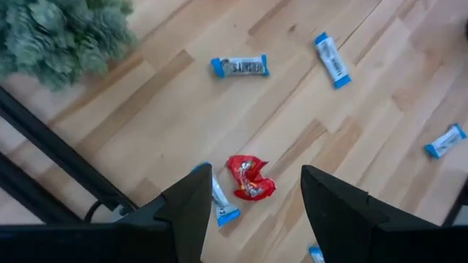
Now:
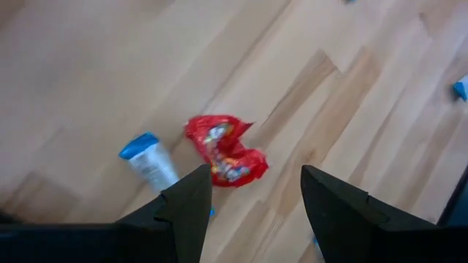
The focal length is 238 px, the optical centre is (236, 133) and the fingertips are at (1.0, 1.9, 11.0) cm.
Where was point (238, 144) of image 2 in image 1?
[259, 174]
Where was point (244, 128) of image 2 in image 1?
[262, 164]
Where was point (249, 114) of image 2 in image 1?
[266, 156]
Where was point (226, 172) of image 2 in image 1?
[249, 190]
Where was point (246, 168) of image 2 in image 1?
[262, 189]
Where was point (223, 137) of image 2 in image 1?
[249, 169]
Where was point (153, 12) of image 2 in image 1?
[217, 96]
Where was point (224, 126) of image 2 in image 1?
[250, 162]
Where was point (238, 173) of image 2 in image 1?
[257, 191]
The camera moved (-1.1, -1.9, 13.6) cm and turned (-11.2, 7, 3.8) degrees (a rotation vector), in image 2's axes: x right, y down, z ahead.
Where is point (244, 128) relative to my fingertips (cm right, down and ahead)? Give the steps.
In image 1: (262, 164)
Lens distortion: small, but the point shifts too little to triangulate reliably
Depth ~ 20.8 cm
Right of the camera = (x - centre x) * depth / focal length = (244 - 236) * 20.8 / 238 = 0.7 cm
Down from the camera = (y - centre y) * depth / focal length = (128 - 133) * 20.8 / 238 = -0.4 cm
Offset = (right, down, depth) - fingertips = (0.7, -0.4, 20.8) - (1.0, 1.9, 11.0) = (-0.3, -2.3, 9.8) cm
If I closed now, would that point be between the fingertips? no
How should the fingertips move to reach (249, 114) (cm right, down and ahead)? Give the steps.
In image 1: (266, 156)
Lens distortion: small
Without the rotation = (266, 156) rotated by (11.2, -7, -3.8) degrees = (237, 108)
Shift in x = 237 - 249 = -12 px
Pixels from centre = 237 - 236 = 1 px
Depth = (focal length * move right - pixels from centre * move ahead) / shift = (238 * (-1.1) - 1 * 13.6) / (-12) = (-261.8 - 13.6) / (-12) = -275.4 / (-12) = 22.9 cm
Right of the camera = (x - centre x) * depth / focal length = (249 - 236) * 22.9 / 238 = 1.3 cm
Down from the camera = (y - centre y) * depth / focal length = (114 - 133) * 22.9 / 238 = -1.8 cm
Offset = (right, down, depth) - fingertips = (1.3, -1.8, 22.9) - (1.0, 1.9, 11.0) = (0.3, -3.7, 11.9) cm
If I closed now, would that point be between the fingertips? no
